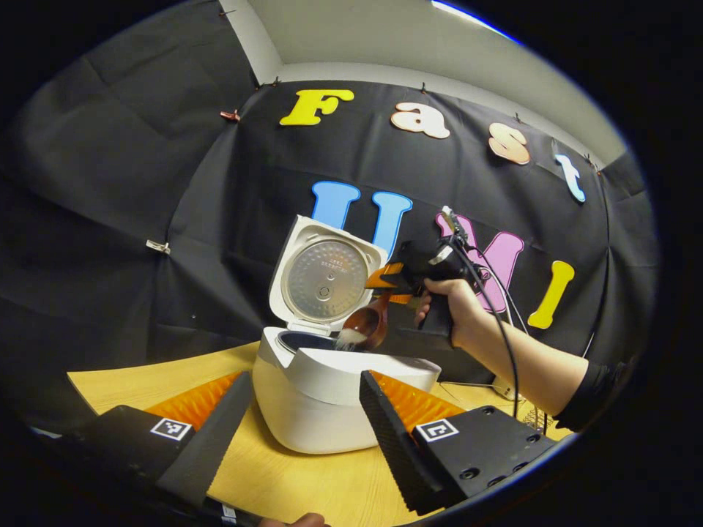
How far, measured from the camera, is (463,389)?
695 mm

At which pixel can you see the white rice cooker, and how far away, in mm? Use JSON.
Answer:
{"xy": [315, 399], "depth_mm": 199}

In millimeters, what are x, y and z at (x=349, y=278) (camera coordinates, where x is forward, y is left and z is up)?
(511, 3, -37)

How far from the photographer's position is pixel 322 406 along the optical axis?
0.197 metres

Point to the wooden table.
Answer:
[278,483]

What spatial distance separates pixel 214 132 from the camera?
682mm

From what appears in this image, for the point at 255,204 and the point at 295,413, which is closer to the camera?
the point at 295,413

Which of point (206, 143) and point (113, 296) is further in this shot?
point (206, 143)

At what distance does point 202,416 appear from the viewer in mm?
67

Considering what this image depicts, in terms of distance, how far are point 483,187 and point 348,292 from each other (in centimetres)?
65.9

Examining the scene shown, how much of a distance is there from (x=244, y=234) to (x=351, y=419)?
74.1cm

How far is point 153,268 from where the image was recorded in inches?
21.93

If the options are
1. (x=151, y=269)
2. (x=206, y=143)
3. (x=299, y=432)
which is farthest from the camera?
(x=206, y=143)

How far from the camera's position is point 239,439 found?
7.42 inches

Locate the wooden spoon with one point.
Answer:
(367, 323)

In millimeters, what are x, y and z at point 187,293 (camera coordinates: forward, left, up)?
(670, 571, -119)

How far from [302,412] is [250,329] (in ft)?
2.222

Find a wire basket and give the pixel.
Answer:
(533, 419)

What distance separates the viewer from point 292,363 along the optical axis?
23.3 cm

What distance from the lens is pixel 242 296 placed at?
0.778 meters

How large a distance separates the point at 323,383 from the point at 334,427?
69 millimetres
